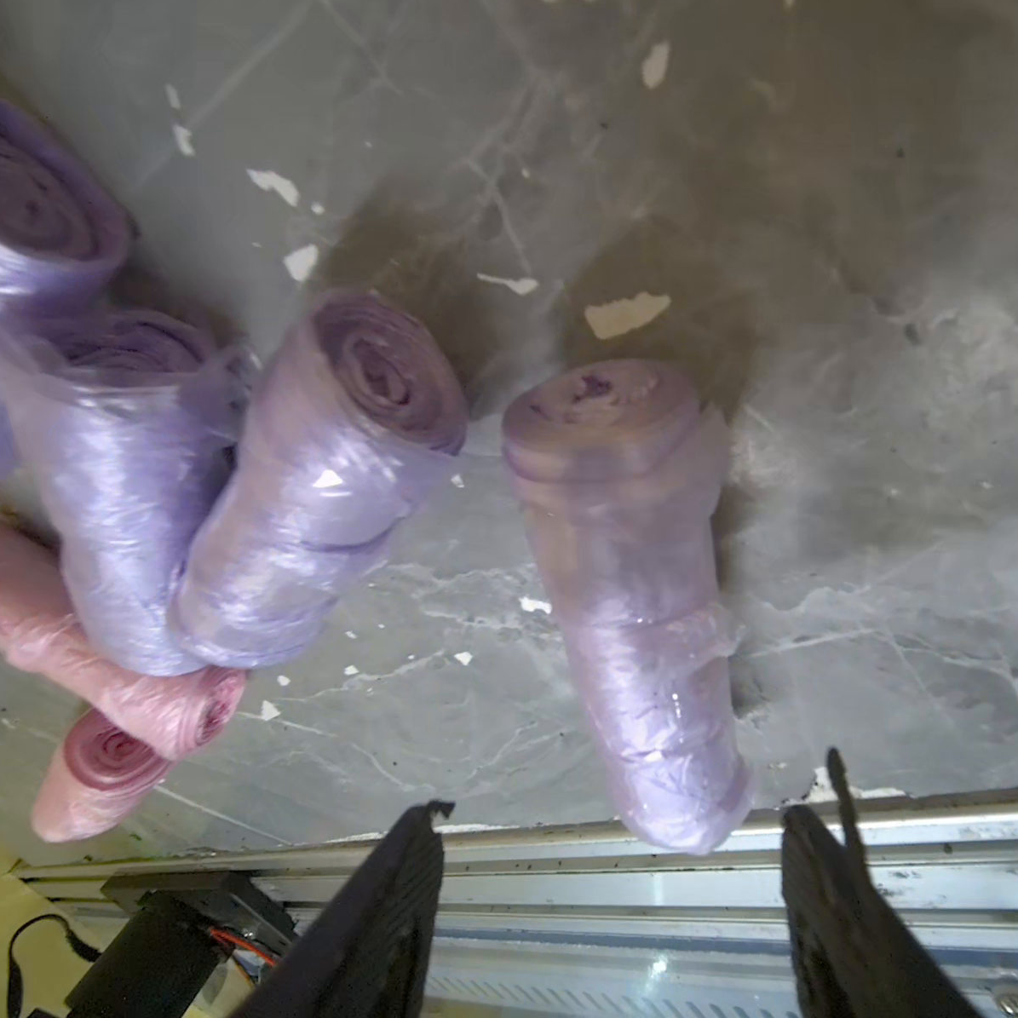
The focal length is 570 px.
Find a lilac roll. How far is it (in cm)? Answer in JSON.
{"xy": [615, 451], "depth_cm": 8.8}
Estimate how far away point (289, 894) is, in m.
0.340
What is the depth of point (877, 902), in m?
0.071
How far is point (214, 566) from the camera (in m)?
0.132
